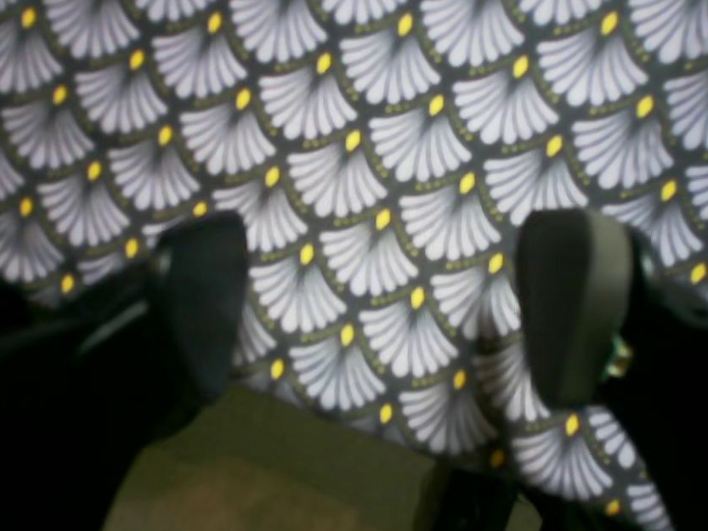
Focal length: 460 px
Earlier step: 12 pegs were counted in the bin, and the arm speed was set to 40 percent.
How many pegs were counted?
12 pegs
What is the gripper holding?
Nothing
Guess how far the scallop-patterned tablecloth at 430,112 is from the lens. [m]
0.147 m
Could you work out the distance between the spot at pixel 391,324 and the scallop-patterned tablecloth at 430,112 in m?
0.070 m
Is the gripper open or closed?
Open
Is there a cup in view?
No, there is no cup in view.
Guess how far the spot at pixel 628,164 is from the lens. [m]
0.137 m
